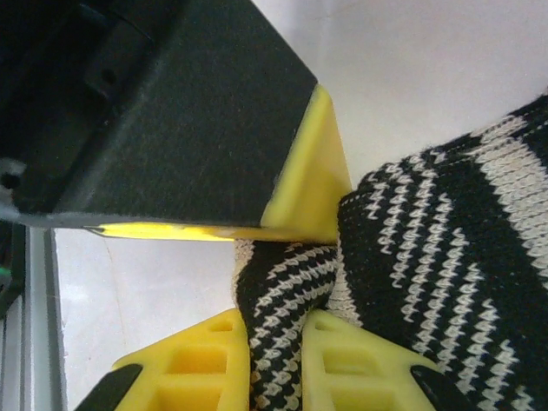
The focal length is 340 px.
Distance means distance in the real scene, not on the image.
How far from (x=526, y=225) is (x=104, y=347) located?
181 millimetres

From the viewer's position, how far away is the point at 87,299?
19.3cm

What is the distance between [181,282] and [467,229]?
0.11 meters

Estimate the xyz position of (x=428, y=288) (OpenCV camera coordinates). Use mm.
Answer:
(33, 18, 73)

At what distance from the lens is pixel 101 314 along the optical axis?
17.9 centimetres

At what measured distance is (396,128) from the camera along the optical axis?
0.11 m

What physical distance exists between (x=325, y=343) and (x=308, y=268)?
0.02 m

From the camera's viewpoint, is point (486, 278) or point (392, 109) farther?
point (392, 109)

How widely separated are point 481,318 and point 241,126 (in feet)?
0.20

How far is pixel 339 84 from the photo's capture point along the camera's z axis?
0.13m

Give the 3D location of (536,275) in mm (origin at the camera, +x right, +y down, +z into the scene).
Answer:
(49, 13, 63)

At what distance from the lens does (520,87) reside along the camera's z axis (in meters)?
0.09

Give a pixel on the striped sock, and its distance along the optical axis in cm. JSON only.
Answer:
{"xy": [430, 258], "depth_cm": 7.4}

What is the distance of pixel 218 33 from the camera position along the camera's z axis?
6.5 cm

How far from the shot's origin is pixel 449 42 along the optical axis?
0.343ft

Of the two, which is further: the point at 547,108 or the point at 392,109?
the point at 392,109

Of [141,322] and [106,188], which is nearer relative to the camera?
[106,188]

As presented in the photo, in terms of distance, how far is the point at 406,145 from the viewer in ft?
0.34
